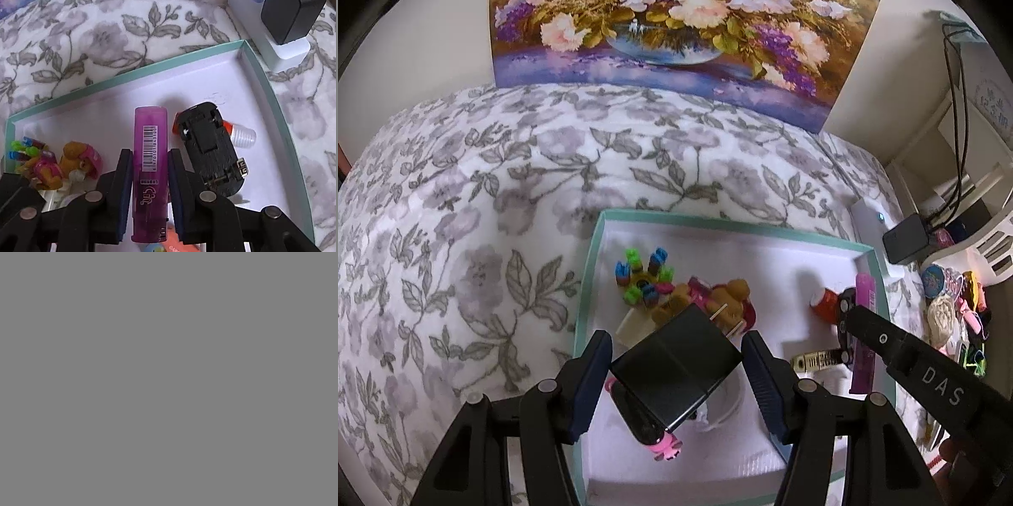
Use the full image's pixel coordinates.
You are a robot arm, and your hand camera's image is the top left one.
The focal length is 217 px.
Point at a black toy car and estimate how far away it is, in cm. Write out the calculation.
Location: (209, 150)
Opposite edges: (190, 162), (231, 140)
Apparent size = sqrt((231 - 190)**2 + (162 - 140)**2) = 47 px
Physical size ~ 3.4 cm
Depth = focal length * physical size / apparent size = 217 * 3.4 / 47 = 15.7 cm
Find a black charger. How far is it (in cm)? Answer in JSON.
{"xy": [291, 9], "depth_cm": 13.6}
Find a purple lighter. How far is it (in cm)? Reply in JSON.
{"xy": [147, 167], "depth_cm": 10.9}
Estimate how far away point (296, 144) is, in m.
0.17
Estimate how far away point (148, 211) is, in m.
0.10
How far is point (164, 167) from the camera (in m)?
0.11
